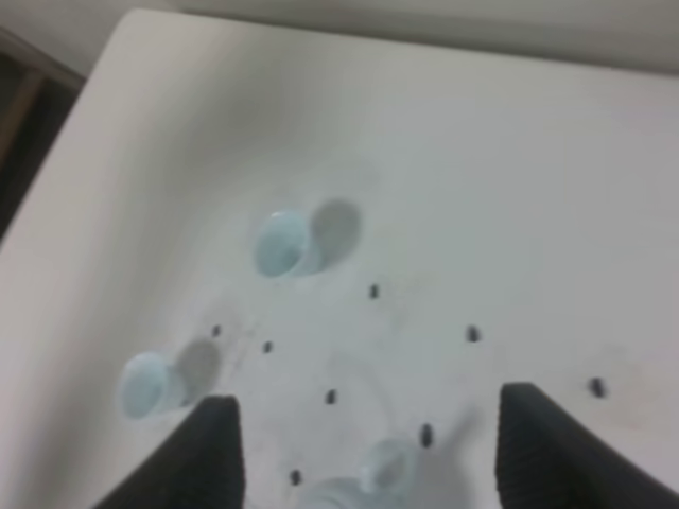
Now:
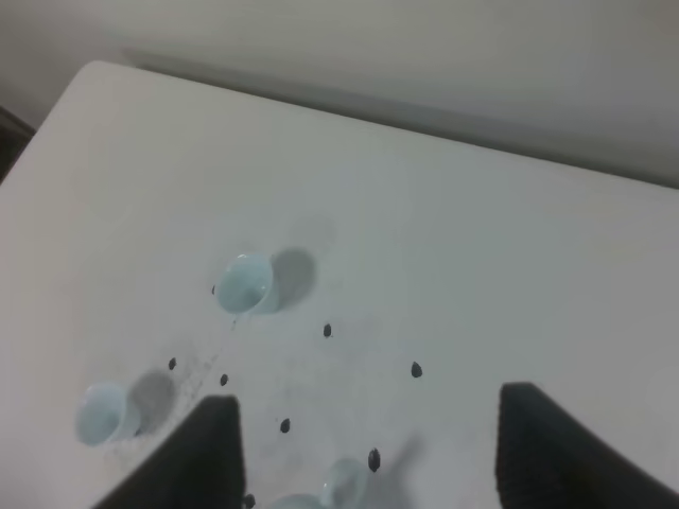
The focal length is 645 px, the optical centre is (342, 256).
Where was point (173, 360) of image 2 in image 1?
[216, 327]
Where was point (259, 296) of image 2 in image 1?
[297, 257]
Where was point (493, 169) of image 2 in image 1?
[561, 92]
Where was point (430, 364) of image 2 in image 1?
[488, 327]
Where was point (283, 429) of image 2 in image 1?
[329, 401]
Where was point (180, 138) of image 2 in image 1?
[217, 87]
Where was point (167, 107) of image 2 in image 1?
[203, 54]
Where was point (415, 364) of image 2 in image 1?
[471, 327]
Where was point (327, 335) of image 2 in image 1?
[373, 297]
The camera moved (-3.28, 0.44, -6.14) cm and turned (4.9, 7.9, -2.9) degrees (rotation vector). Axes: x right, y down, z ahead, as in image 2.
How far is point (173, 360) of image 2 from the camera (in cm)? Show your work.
In image 1: (216, 327)
Lens distortion: small
With the camera's turn undone = (216, 327) rotated by (-4.9, -7.9, 2.9) degrees = (113, 378)
Parallax in x = 113 - 173 = -60 px
Pixels from centre = 113 - 342 = -229 px
Depth = (focal length * move right - pixels from centre * move ahead) / parallax = (645 * (-3.28) - (-229) * (-6.14)) / (-60) = (-2115.6 - 1406.06) / (-60) = -3521.66 / (-60) = 58.7 cm
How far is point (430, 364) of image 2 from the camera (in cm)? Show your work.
In image 1: (488, 327)
Lens distortion: small
With the camera's turn undone = (488, 327) rotated by (-4.9, -7.9, 2.9) degrees = (393, 387)
Parallax in x = 393 - 430 = -37 px
Pixels from centre = 393 - 342 = 51 px
Depth = (focal length * move right - pixels from centre * move ahead) / parallax = (645 * (-3.28) - 51 * (-6.14)) / (-37) = (-2115.6 - (-313.14)) / (-37) = -1802.46 / (-37) = 48.7 cm
